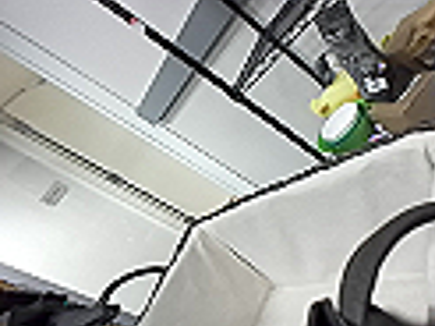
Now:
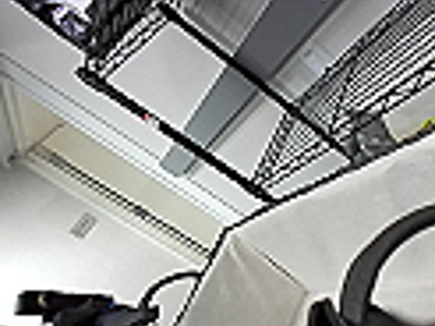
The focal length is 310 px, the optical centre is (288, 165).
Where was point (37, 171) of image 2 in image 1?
[2, 139]
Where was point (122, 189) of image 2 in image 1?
[95, 157]
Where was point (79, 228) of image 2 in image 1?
[51, 196]
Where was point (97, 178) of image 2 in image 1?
[68, 147]
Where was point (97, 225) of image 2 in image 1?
[69, 192]
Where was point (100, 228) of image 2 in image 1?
[72, 196]
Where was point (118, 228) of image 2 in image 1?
[91, 196]
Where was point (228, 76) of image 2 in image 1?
[206, 1]
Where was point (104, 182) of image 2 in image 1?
[75, 150]
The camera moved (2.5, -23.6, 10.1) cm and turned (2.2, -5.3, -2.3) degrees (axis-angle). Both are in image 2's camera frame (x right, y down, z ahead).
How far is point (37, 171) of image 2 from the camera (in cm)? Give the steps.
Same point in image 1: (2, 139)
Lens distortion: small
Without the rotation = (2, 139) rotated by (-2.2, 5.3, 2.3) degrees = (53, 142)
Disparity in y = 142 - 171 = -29 px
Pixels from centre = 142 - 165 = -23 px
Depth = (focal length * move down - pixels from centre * move ahead) / disparity = (310 * (-23.6) - (-23) * 10.1) / (-29) = (-7316 - (-232.3)) / (-29) = -7083.7 / (-29) = 244.3 cm
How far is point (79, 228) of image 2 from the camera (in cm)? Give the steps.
Same point in image 1: (51, 196)
Lens distortion: small
Without the rotation = (51, 196) rotated by (-2.2, 5.3, 2.3) degrees = (92, 197)
Disparity in y = 197 - 228 = -31 px
Pixels from centre = 197 - 165 = 32 px
Depth = (focal length * move down - pixels from centre * move ahead) / disparity = (310 * (-23.6) - 32 * 10.1) / (-31) = (-7316 - 323.2) / (-31) = -7639.2 / (-31) = 246.4 cm
